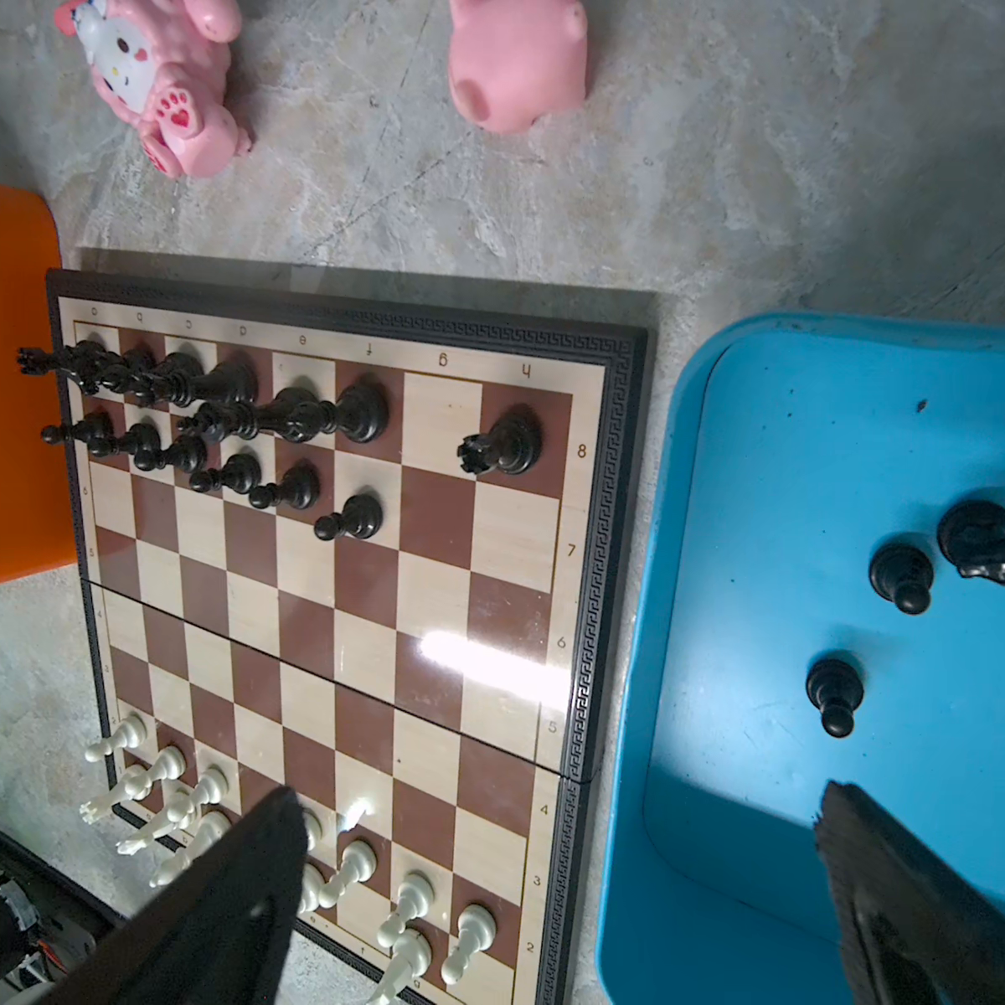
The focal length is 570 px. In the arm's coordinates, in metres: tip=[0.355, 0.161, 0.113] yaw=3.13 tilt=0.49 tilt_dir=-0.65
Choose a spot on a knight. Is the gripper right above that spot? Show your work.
Knight: at (991, 542)
Spot straight below the gripper: (636, 671)
Gap right in the image ≈ 0.078 m
Gap up in the image ≈ 0.033 m
Image right, in the arm's axes = (cos(yaw), sin(yaw)) = (cos(3.13), sin(3.13)) = (-1.000, 0.012)
Image up, in the arm's axes = (-sin(yaw), cos(yaw)) = (-0.012, -1.000)
Move = gap right × image right + gap up × image up = 0.078 × (-1.000, 0.012) + 0.033 × (-0.012, -1.000) = (-0.078, -0.032) m
Goal = tip + move = (0.355, 0.161) + (-0.078, -0.032) = (0.277, 0.129) m
Distance to move = √((-0.078)² + (-0.032)²) = 0.084 m
Lined up (within 0.02 m)? 0.084 ≥ 0.02, so no
